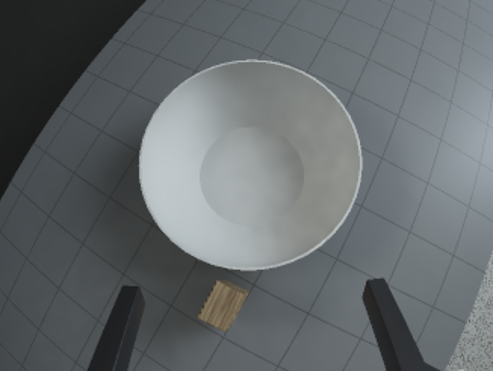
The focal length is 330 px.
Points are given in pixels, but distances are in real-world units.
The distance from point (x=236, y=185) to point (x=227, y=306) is 131 millimeters.
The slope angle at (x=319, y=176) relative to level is 38°.
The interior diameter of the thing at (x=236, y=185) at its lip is 187 millimeters.
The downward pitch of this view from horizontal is 74°.
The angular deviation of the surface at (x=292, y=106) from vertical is 43°.
